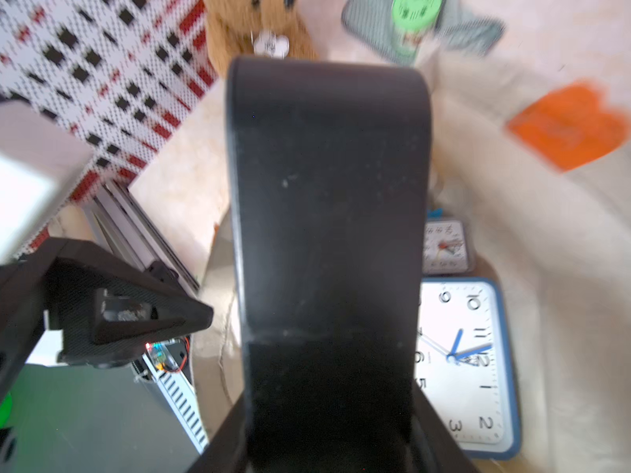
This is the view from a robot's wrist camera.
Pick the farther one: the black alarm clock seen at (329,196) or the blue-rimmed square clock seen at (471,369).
the blue-rimmed square clock
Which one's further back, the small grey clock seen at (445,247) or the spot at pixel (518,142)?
the small grey clock seen at (445,247)
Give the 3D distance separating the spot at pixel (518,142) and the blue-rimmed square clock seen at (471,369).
7.6in
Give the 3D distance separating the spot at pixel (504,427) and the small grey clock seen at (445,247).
6.3in
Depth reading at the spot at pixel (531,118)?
5.6in
